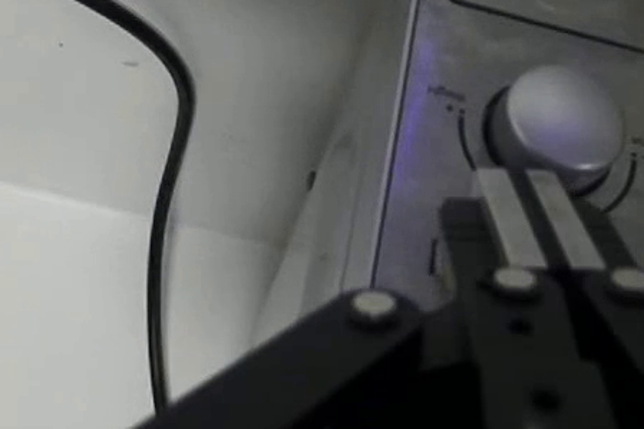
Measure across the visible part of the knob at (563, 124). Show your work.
True span ≈ 3.0 cm
Edge pixels: (501, 102), (622, 145)
Span in pixels = sqrt((622 - 501)^2 + (145 - 102)^2) = 128 px
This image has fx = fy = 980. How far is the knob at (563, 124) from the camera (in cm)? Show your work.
Distance = focal length * true span / span in pixels = 980 * 3.0 / 128 = 23.0 cm
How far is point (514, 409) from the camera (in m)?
0.10
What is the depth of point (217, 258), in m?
0.54
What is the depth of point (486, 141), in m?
0.23
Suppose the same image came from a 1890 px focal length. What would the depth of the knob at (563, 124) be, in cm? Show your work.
Distance = focal length * true span / span in pixels = 1890 * 3.0 / 128 = 44.3 cm
